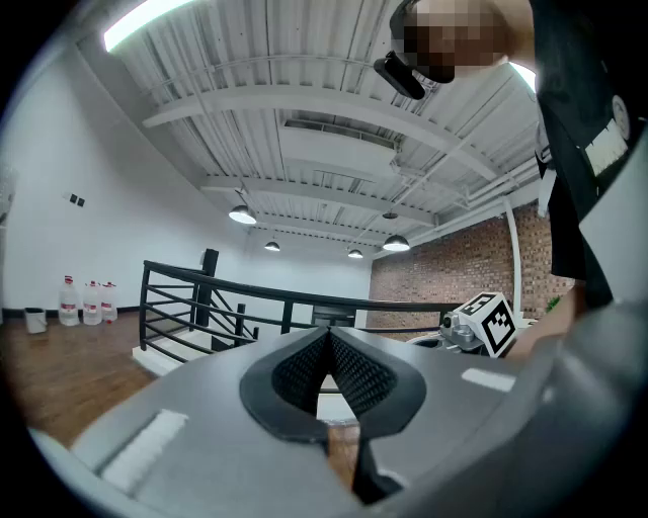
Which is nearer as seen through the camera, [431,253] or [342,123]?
[342,123]

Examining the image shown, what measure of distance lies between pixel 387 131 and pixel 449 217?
7.935 ft

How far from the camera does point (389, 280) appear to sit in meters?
4.88

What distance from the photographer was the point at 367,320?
593.6 cm

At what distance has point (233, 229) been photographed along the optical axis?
444.4cm

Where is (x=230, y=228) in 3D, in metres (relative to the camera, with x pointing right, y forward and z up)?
(-2.934, 4.225, 0.856)

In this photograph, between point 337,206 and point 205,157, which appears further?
point 337,206

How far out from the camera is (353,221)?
167.65 inches

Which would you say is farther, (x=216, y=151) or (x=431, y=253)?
(x=431, y=253)

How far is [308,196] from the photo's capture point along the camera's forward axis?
2758 mm

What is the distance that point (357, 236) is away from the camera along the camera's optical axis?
15.432ft

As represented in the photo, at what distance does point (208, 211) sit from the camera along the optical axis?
120.12 inches

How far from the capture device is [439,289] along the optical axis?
2755 millimetres

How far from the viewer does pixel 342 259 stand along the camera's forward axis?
6.14 metres

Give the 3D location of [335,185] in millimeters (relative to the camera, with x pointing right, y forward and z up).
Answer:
(192, 2764, 1347)

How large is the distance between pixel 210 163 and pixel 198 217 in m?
1.23

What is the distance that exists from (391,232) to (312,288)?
3.51m

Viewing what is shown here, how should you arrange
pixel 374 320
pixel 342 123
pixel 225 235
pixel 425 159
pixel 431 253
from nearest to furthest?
pixel 342 123 < pixel 425 159 < pixel 431 253 < pixel 225 235 < pixel 374 320

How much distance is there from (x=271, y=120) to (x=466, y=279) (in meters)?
3.91

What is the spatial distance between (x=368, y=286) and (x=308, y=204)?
4170 millimetres

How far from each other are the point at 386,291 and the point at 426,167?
4089 millimetres

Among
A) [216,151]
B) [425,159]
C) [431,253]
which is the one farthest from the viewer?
[431,253]

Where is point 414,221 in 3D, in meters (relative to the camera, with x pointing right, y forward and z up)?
(1.968, 3.056, 0.771)
